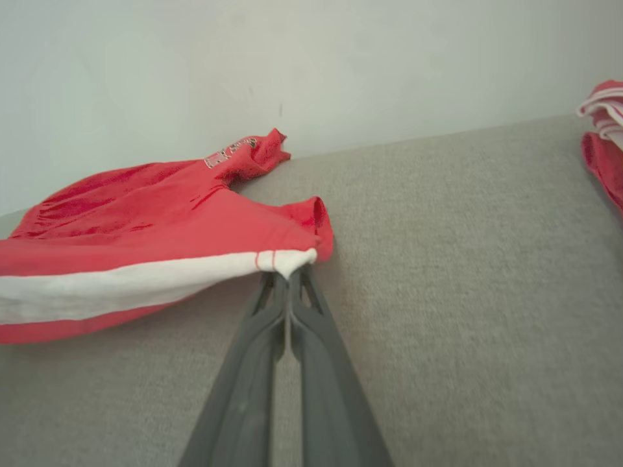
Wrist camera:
From the camera's viewpoint, the closer of the point at (48, 220) and the point at (453, 34) is the point at (48, 220).
Measured from the camera, the farther of the point at (401, 161) and the point at (15, 28) is the point at (15, 28).
The point at (313, 32) sits 39.8 cm from the camera.
For the point at (390, 146) versus the point at (544, 241), closer to the camera is the point at (544, 241).
The real-world distance between the point at (15, 28) and the point at (48, 220) is approximately 35.2 cm.
